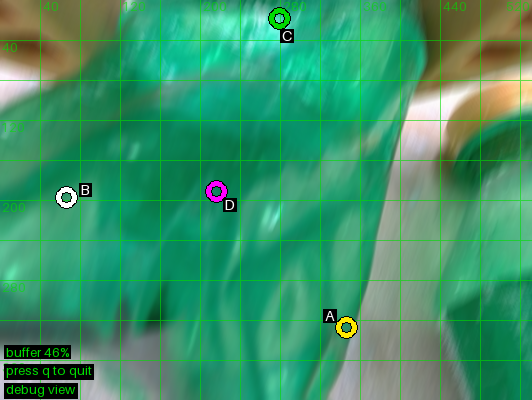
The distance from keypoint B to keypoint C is 6 centimetres.
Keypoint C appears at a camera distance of 7 centimetres.
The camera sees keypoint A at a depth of 8 centimetres.
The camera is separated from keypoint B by 8 centimetres.
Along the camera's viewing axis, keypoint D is 7 centimetres out.
